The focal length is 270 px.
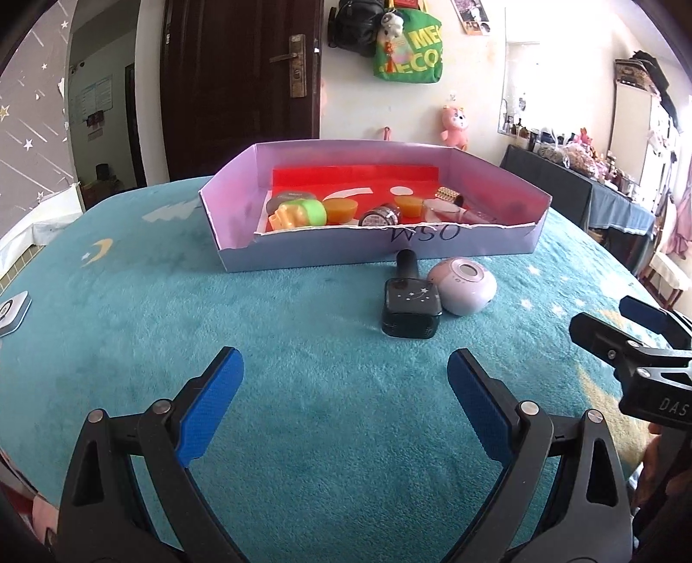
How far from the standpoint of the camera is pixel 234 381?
0.325 feet

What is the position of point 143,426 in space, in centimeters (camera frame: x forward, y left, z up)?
(5.1, 5.8, -4.3)

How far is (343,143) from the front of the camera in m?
0.344

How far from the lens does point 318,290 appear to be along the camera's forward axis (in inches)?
7.20

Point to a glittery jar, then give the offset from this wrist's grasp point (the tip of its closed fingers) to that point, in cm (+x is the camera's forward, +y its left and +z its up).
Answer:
(381, 215), offset (8.6, -3.1, 8.5)

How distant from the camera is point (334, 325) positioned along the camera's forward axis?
157 mm

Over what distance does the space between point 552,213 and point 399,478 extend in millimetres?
492

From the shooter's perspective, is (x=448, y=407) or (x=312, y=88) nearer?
(x=448, y=407)

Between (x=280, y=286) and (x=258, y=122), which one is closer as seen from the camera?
(x=280, y=286)

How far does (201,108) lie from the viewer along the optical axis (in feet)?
2.840

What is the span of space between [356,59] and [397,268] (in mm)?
1249

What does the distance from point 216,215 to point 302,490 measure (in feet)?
0.598

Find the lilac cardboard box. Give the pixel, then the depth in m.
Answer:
[433, 249], 0.207 m

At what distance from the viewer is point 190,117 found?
2.937ft

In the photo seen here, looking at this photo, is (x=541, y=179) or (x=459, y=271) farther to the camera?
(x=541, y=179)

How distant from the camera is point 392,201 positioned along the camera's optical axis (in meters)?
0.326

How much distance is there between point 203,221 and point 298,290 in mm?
178

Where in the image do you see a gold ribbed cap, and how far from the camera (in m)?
[450, 195], 0.292 m

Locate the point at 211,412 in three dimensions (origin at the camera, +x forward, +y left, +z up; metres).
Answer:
(0.077, 0.046, -0.048)

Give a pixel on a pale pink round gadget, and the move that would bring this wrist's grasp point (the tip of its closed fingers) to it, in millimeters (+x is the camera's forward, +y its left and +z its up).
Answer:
[465, 290], offset (24, -76, 26)

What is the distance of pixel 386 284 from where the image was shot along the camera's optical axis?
6.38 inches
